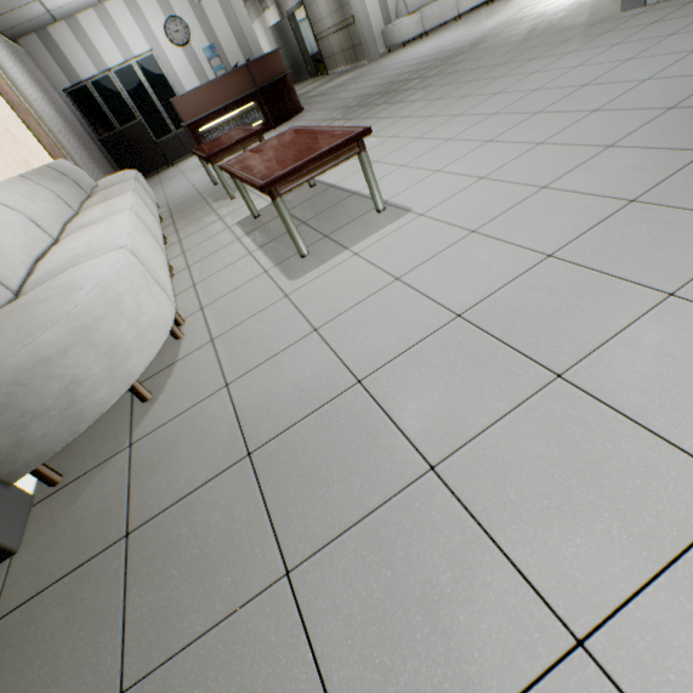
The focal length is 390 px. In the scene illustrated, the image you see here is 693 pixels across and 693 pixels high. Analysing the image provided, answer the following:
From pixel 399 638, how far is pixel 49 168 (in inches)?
231

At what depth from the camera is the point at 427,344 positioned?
1.55 meters

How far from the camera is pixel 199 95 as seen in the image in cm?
753

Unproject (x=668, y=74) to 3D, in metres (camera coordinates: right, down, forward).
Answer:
(2.25, -1.90, 2.66)

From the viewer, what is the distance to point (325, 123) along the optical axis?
21.3ft

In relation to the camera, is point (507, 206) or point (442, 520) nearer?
point (442, 520)

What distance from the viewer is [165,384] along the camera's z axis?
2104mm

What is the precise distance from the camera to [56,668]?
1137 mm

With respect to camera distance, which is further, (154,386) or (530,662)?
(154,386)

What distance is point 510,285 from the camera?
162 cm

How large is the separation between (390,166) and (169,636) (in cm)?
349

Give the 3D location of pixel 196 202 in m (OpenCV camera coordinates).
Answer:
(-2.11, -2.04, 5.58)

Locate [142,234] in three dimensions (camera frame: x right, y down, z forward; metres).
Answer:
(-1.44, -0.79, 2.80)

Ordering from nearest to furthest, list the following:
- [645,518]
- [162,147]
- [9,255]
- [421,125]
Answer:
[645,518] < [9,255] < [421,125] < [162,147]

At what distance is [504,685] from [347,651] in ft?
1.11

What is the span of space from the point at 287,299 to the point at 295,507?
4.44 feet

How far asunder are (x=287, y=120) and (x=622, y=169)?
7.91 meters

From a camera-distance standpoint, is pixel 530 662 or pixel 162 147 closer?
pixel 530 662

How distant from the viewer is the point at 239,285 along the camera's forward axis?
2.73 metres

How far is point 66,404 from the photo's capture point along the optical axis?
168 cm

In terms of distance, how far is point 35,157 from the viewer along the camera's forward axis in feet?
16.6

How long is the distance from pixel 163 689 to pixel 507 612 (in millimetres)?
871

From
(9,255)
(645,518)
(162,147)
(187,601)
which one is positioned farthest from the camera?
(162,147)
